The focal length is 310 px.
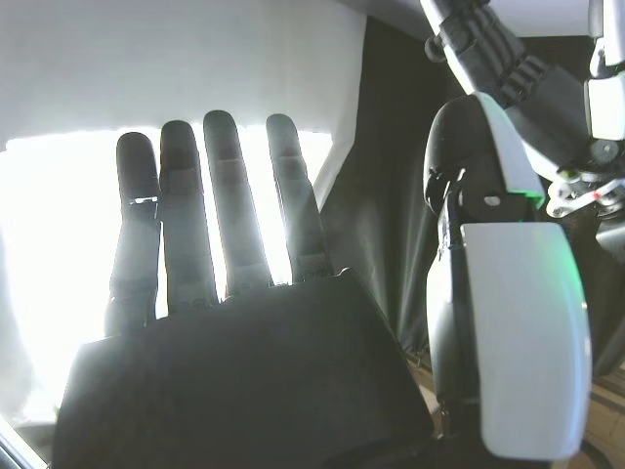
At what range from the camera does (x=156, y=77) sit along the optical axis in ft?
1.270

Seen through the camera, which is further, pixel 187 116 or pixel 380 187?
pixel 380 187

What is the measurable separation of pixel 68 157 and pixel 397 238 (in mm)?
775

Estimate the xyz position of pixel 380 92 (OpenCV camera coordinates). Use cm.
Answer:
(14.5, -35.0, 67.7)

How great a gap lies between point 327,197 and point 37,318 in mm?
635

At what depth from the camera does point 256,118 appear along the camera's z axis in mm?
513

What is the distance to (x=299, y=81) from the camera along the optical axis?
21.12 inches

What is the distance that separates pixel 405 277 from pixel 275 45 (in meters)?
0.729

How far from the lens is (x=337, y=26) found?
53.8 centimetres

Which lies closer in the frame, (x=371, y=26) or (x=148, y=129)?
(x=148, y=129)

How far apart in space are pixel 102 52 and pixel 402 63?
1.905 ft

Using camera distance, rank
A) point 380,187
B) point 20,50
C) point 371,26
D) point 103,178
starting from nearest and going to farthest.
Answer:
point 20,50 → point 103,178 → point 371,26 → point 380,187

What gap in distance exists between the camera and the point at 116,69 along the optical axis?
35.6cm

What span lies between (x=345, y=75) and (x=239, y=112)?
245 mm

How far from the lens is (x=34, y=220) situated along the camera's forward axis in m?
0.382

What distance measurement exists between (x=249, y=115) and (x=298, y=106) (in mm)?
104

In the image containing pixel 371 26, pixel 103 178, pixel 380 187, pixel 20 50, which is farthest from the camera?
pixel 380 187

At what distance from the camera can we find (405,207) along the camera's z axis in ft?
2.827

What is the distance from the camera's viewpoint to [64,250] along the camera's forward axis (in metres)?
0.427

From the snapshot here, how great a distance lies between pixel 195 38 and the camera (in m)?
0.397

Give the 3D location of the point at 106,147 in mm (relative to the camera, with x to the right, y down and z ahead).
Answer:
(-266, -134, 388)

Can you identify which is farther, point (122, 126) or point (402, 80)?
point (402, 80)

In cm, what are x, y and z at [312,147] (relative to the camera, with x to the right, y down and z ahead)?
(-0.5, -21.4, 63.8)
